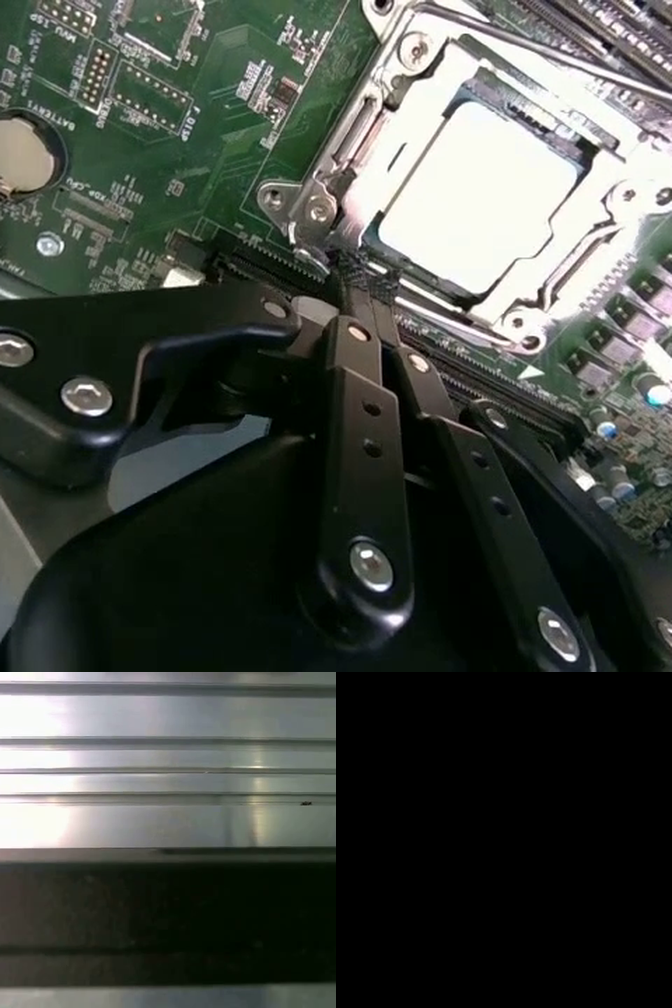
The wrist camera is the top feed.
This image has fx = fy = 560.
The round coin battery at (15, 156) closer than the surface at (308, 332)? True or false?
false

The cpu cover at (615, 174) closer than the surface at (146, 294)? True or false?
false

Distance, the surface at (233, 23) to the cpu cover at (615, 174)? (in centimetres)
The distance separating the surface at (233, 23) and the cpu cover at (615, 174) is roughly 10.6 cm.

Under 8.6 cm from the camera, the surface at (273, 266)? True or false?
false

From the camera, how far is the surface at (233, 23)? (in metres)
From where the picture was taken, the surface at (233, 23) is about 0.134 m away.

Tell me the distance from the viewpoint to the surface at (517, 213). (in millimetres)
The camera is separated from the surface at (517, 213) by 152 mm.

